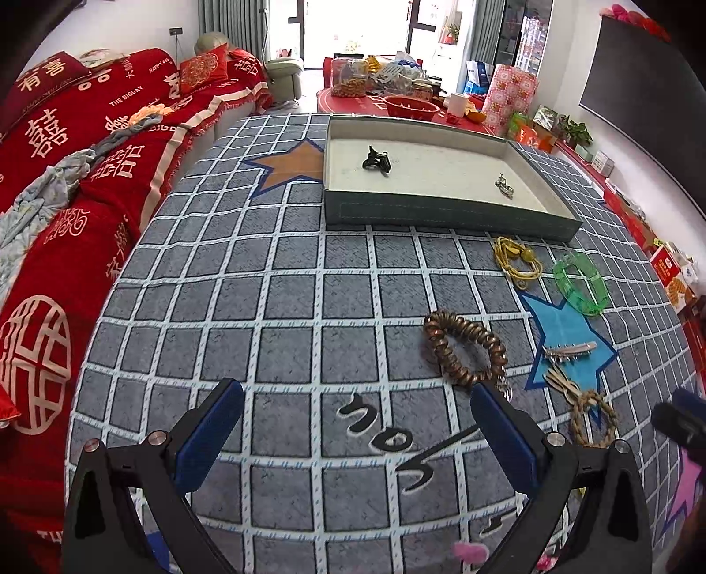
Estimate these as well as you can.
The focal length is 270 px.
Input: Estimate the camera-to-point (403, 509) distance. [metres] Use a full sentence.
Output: In camera coordinates, point (403, 509) has a depth of 0.112 m.
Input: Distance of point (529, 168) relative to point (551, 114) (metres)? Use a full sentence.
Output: Point (529, 168) lies at a distance from point (551, 114) of about 2.561 m.
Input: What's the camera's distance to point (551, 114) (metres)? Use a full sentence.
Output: Looking through the camera, point (551, 114) is about 1.582 m away.
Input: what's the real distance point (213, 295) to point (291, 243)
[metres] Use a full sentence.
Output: The real-world distance between point (213, 295) and point (291, 243) is approximately 0.074 m.
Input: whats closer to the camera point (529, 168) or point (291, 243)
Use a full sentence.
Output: Between point (291, 243) and point (529, 168), the nearer to the camera turns out to be point (291, 243).
